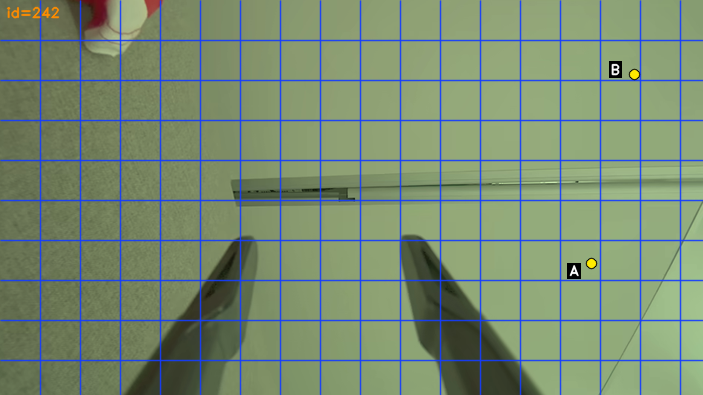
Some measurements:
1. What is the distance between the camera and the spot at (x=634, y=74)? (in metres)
0.659 meters
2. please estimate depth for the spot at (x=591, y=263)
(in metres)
0.854 meters
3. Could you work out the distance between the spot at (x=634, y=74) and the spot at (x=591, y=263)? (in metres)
0.425 meters
